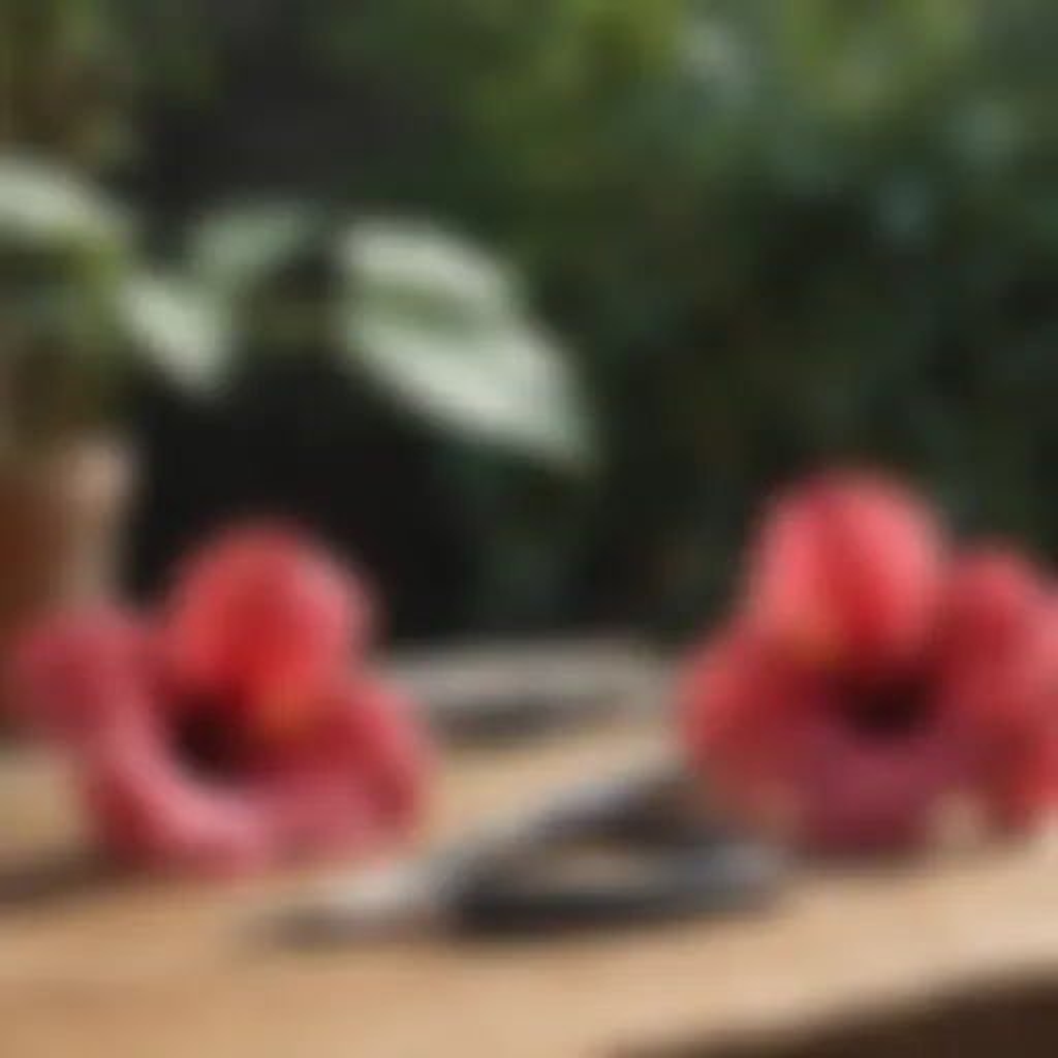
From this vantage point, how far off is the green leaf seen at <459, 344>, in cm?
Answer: About 154.1 centimetres from the camera.
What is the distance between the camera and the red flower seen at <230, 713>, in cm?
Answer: Its depth is about 132.6 centimetres.
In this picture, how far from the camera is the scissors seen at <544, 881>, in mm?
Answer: 1249 millimetres from the camera.
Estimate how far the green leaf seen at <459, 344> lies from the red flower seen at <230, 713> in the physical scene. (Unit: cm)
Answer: I get 25.5 centimetres.
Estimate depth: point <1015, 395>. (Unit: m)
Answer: It's about 1.734 metres away.
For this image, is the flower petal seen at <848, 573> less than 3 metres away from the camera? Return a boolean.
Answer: True
